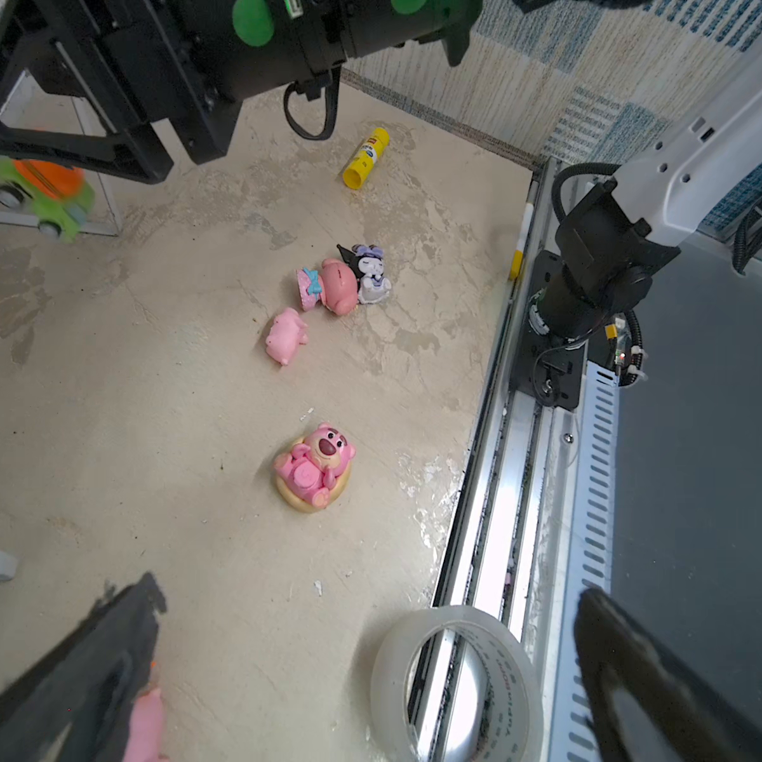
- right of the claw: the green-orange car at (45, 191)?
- nope
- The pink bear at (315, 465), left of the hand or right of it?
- left
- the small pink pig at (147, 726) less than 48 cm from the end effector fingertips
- yep
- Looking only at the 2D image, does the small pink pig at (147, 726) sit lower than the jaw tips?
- yep
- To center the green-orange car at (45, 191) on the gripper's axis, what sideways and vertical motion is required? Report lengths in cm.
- left: 17.0 cm, up: 6.4 cm
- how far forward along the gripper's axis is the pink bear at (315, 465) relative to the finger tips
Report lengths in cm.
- 19.1 cm
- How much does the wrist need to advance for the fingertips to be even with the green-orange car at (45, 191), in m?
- 0.186 m
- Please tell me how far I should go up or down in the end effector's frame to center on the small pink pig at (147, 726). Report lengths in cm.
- down: 19.1 cm
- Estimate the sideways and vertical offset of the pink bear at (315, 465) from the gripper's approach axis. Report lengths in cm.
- left: 3.5 cm, down: 11.5 cm
